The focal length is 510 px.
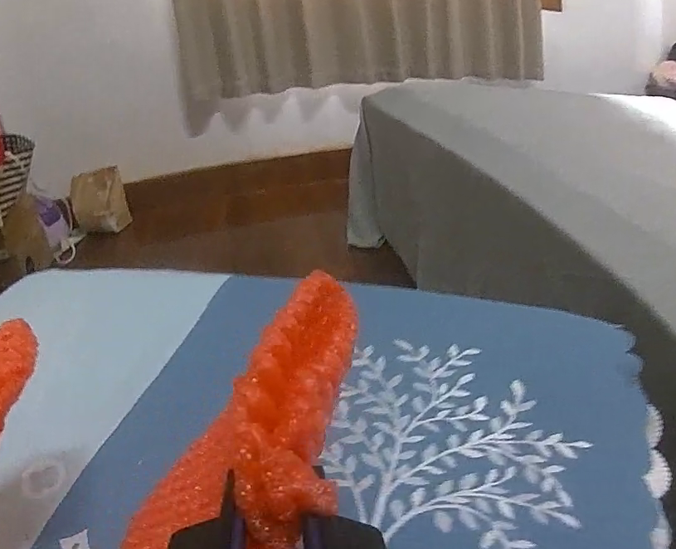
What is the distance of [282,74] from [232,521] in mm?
2014

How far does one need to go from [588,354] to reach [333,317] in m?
0.245

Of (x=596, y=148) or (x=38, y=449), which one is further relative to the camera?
(x=596, y=148)

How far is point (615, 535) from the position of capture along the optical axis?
20.1cm

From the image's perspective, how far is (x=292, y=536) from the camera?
91mm

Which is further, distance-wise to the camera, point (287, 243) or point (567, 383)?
point (287, 243)

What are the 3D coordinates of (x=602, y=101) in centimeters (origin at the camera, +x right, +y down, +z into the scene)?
(88.8, -60.2, 147.5)

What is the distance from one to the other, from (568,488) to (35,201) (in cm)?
208.5

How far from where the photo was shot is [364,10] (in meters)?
1.818

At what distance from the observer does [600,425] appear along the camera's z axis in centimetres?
26.5

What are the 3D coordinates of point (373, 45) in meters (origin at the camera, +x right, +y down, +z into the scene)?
(0.162, -0.926, 1.907)

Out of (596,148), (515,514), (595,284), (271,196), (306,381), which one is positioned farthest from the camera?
(271,196)

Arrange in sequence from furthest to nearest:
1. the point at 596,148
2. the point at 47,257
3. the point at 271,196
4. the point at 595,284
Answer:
the point at 271,196
the point at 47,257
the point at 596,148
the point at 595,284

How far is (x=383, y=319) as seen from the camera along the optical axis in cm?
36.6

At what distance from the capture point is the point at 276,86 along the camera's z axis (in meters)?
1.911

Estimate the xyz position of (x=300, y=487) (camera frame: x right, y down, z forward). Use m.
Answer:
(-0.007, 0.042, 0.094)

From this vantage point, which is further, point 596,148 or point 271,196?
point 271,196

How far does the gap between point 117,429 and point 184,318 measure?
0.395ft

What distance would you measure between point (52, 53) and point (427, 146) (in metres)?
1.530

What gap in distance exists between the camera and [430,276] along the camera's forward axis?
4.008 ft

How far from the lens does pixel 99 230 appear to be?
197.2 centimetres

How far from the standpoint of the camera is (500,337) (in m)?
0.342

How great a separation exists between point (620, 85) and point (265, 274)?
213.9cm
